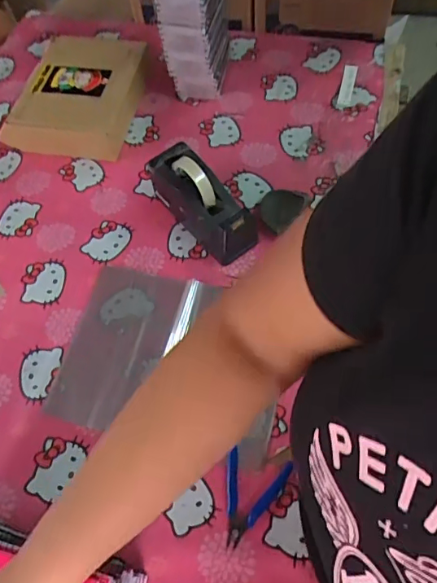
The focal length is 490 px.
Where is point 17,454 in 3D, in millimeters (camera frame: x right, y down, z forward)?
(-274, 222, 673)

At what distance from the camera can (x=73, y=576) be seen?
1.091ft

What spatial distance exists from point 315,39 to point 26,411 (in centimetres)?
90.9

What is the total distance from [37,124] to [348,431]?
33.32 inches

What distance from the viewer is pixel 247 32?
101.9 centimetres

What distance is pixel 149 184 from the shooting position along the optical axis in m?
0.866

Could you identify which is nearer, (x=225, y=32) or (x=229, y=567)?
(x=229, y=567)

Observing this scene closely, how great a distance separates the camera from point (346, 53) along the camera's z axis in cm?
99.1

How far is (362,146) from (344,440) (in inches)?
29.76

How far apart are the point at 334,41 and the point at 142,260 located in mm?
629

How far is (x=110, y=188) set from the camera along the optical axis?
88.0 cm

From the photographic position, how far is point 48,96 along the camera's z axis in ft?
2.875

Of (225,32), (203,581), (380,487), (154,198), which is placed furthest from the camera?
(225,32)

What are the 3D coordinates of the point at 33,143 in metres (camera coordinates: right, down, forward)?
(-0.352, -0.281, 0.914)

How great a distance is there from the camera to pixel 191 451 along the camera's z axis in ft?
1.185

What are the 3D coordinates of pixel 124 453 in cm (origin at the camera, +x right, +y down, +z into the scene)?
(-6.8, 11.5, 35.6)

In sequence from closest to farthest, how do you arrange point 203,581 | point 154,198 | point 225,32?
1. point 203,581
2. point 154,198
3. point 225,32

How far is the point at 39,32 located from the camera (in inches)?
40.73

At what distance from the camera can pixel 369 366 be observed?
24.7 centimetres

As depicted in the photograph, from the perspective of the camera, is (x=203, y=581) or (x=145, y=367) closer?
(x=203, y=581)

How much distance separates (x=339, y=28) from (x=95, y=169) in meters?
0.624

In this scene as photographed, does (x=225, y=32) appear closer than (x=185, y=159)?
No

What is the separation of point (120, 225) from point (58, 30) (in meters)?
0.531
